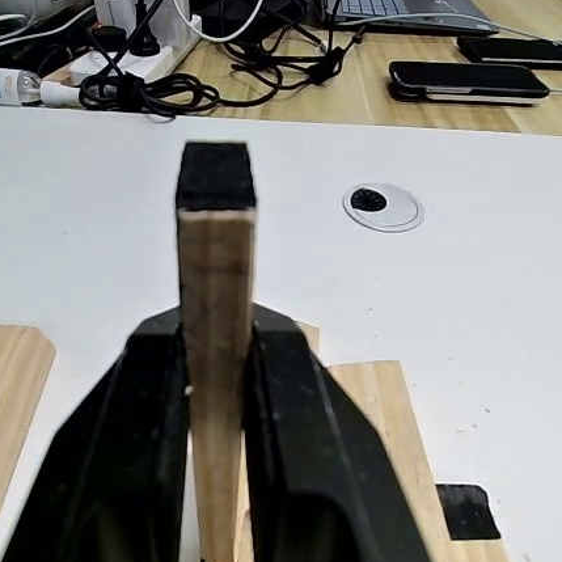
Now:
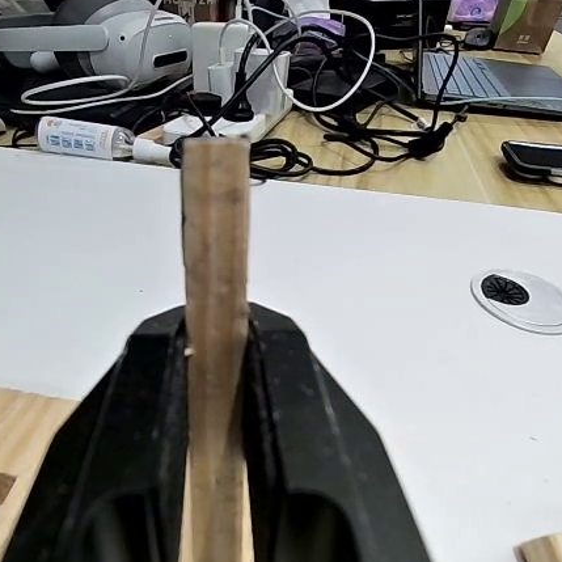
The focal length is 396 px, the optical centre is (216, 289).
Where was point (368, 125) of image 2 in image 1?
[274, 51]
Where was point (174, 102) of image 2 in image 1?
[78, 38]
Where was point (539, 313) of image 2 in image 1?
[392, 216]
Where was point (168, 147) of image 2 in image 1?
[76, 88]
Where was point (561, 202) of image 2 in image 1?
[432, 117]
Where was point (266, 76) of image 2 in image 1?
[166, 7]
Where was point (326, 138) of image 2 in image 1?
[234, 68]
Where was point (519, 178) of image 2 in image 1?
[401, 97]
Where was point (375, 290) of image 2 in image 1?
[266, 211]
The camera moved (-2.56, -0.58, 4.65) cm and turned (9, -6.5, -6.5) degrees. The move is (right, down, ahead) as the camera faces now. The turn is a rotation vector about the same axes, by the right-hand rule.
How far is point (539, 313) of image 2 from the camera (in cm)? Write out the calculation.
Match in image 1: (392, 216)
Lens distortion: small
With the camera's turn undone = (392, 216) rotated by (-9, 6.5, 6.5) degrees = (450, 300)
Parallax in x = 450 − 539 = -89 px
Pixels from centre = 450 − 216 = 234 px
Depth = (focal length × move right − pixels from centre × move ahead) / parallax = (396 × (-2.56) − 234 × 4.65) / (-89) = (-1013.76 − 1088.1) / (-89) = -2101.86 / (-89) = 23.6 cm
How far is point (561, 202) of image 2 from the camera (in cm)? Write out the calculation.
Match in image 1: (432, 117)
Lens distortion: small
With the camera's turn undone = (432, 117) rotated by (-9, 6.5, 6.5) degrees = (497, 205)
Parallax in x = 497 − 561 = -64 px
Pixels from centre = 497 − 216 = 281 px
Depth = (focal length × move right − pixels from centre × move ahead) / parallax = (396 × (-2.56) − 281 × 4.65) / (-64) = (-1013.76 − 1306.65) / (-64) = -2320.41 / (-64) = 36.3 cm
